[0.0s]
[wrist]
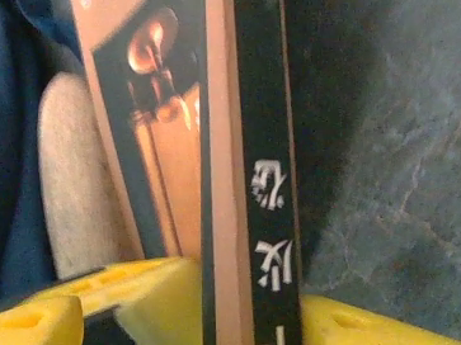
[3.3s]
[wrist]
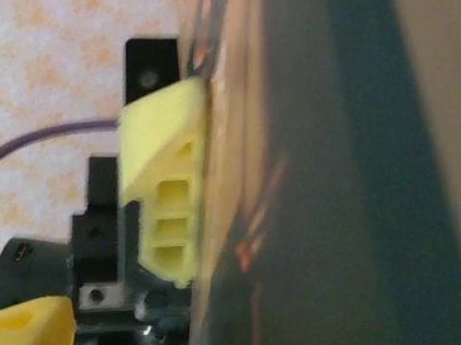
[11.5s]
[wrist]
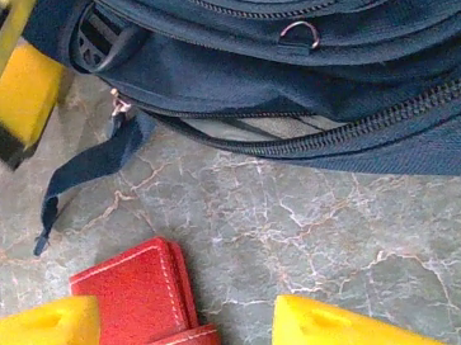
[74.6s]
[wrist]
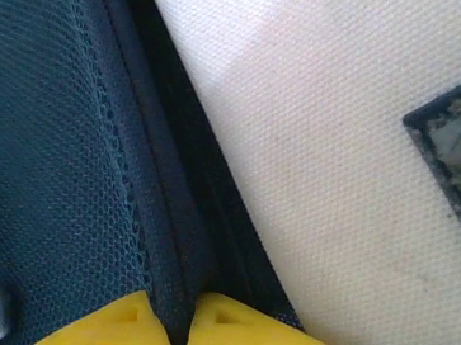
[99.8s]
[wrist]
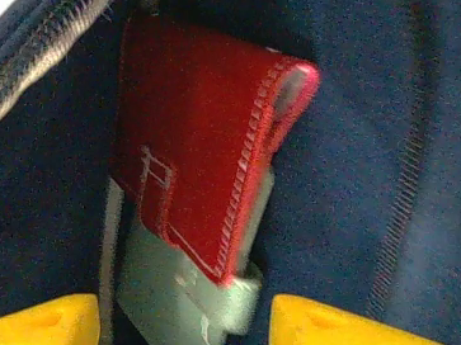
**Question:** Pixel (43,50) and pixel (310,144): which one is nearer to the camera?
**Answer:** Pixel (43,50).

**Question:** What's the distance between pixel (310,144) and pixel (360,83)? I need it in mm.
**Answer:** 27 millimeters.

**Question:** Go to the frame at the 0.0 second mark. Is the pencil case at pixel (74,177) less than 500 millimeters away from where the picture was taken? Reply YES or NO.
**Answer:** YES.

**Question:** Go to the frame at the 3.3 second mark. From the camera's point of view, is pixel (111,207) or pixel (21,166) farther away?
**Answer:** Pixel (21,166).

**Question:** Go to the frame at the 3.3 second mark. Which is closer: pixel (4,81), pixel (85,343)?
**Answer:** Pixel (85,343).

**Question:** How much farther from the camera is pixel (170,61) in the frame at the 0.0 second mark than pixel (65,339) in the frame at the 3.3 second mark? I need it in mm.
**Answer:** 85 millimeters.

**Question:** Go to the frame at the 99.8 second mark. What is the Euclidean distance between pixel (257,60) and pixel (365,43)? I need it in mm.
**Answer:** 32 millimeters.

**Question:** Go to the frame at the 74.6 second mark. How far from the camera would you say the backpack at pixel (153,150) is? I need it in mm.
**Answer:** 93 millimeters.

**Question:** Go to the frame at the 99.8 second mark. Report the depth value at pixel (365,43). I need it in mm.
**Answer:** 146 millimeters.

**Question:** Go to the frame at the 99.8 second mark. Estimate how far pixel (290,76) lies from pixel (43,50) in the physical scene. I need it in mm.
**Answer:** 74 millimeters.

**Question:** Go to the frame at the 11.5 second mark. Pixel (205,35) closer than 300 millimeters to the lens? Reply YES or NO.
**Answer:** YES.

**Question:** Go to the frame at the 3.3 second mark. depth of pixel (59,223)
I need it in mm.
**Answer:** 753 millimeters.

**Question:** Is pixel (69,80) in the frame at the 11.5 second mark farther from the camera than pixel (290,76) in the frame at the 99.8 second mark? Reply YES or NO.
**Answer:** YES.

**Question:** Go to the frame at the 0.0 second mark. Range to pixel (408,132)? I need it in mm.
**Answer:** 123 millimeters.

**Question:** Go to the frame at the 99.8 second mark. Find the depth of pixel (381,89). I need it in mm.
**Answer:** 145 millimeters.

